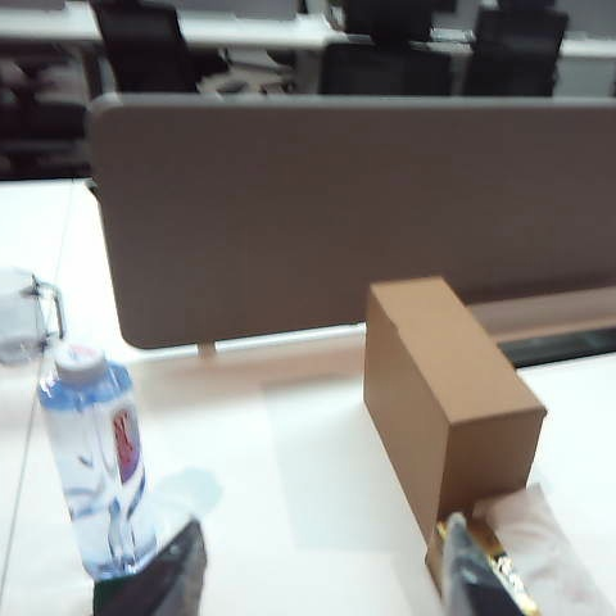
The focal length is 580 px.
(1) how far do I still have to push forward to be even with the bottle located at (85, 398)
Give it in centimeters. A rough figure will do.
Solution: 26 centimeters
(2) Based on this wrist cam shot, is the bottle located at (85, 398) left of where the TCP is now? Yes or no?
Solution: yes
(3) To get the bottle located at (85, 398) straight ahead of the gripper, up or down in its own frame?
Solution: down
